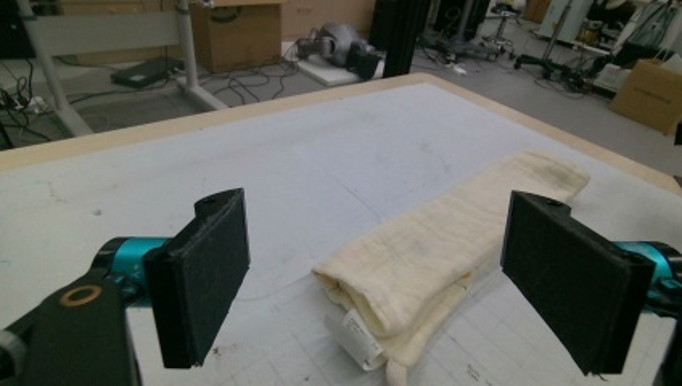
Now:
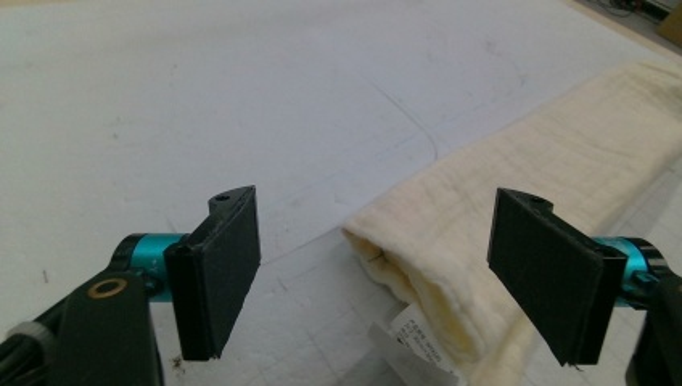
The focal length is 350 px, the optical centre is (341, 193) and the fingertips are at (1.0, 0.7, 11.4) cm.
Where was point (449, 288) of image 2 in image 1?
[369, 295]
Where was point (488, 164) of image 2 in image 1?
[407, 227]
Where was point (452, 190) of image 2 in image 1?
[382, 244]
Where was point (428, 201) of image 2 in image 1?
[365, 252]
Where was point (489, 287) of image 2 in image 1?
[403, 299]
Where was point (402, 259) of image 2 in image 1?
[344, 282]
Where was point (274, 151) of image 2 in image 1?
[270, 229]
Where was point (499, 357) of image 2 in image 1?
[409, 340]
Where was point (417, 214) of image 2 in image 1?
[357, 259]
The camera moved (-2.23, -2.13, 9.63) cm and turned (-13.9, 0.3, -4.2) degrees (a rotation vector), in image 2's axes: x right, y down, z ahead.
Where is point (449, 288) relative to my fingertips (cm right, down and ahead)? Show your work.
In image 1: (369, 295)
Lens distortion: small
Corrected for the turn = (369, 295) rotated by (13.9, -0.3, 4.2) degrees = (362, 209)
Parallax in x = 362 - 449 = -87 px
Pixels from centre = 362 - 341 = 21 px
Depth = (focal length * move right - pixels from centre * move ahead) / parallax = (350 * (-2.23) - 21 * 9.63) / (-87) = (-780.5 - 202.23) / (-87) = -982.73 / (-87) = 11.3 cm
Right of the camera = (x - centre x) * depth / focal length = (449 - 341) * 11.3 / 350 = 3.5 cm
Down from the camera = (y - centre y) * depth / focal length = (288 - 193) * 11.3 / 350 = 3.1 cm
From the fingertips = (right, down, depth) - fingertips = (3.5, 3.1, 11.3) - (1.0, 0.7, 11.4) = (2.5, 2.4, -0.1) cm
Between the fingers? no
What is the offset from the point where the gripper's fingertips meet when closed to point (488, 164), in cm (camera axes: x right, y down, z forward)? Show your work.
In image 1: (407, 227)
Lens distortion: small
Corrected for the turn = (407, 227) rotated by (13.9, -0.3, 4.2) degrees = (406, 146)
Parallax in x = 406 - 488 = -82 px
Pixels from centre = 406 - 341 = 65 px
Depth = (focal length * move right - pixels from centre * move ahead) / parallax = (350 * (-2.23) - 65 * 9.63) / (-82) = (-780.5 - 625.95) / (-82) = -1406.45 / (-82) = 17.2 cm
Right of the camera = (x - centre x) * depth / focal length = (488 - 341) * 17.2 / 350 = 7.2 cm
Down from the camera = (y - centre y) * depth / focal length = (164 - 193) * 17.2 / 350 = -1.4 cm
From the fingertips = (right, down, depth) - fingertips = (7.2, -1.4, 17.2) - (1.0, 0.7, 11.4) = (6.2, -2.1, 5.8) cm
Between the fingers? no
